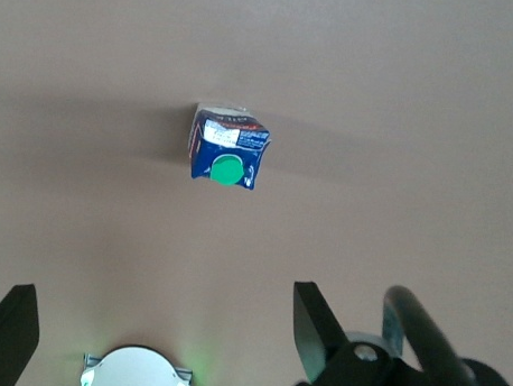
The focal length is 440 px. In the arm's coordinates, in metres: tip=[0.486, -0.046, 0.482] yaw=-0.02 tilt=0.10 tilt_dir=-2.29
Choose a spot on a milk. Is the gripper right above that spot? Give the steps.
Milk: at (225, 152)
Going straight down, the gripper lands at: (200, 132)
Gap right in the image ~ 0.027 m
Gap up in the image ~ -0.016 m
Image right, in the arm's axes = (cos(yaw), sin(yaw)) = (cos(-0.02), sin(-0.02)) = (1.000, -0.020)
Image up, in the arm's axes = (-sin(yaw), cos(yaw)) = (0.020, 1.000)
Move = gap right * image right + gap up * image up = 0.027 * (1.000, -0.020) + (-0.016) * (0.020, 1.000) = (0.027, -0.017) m
Target = tip + move = (0.486, -0.046) + (0.027, -0.017) = (0.513, -0.063) m
Length of the move = sqrt(0.027**2 + (-0.017)**2) = 0.032 m
Lined up (within 0.02 m)? 0.032 >= 0.02, so no
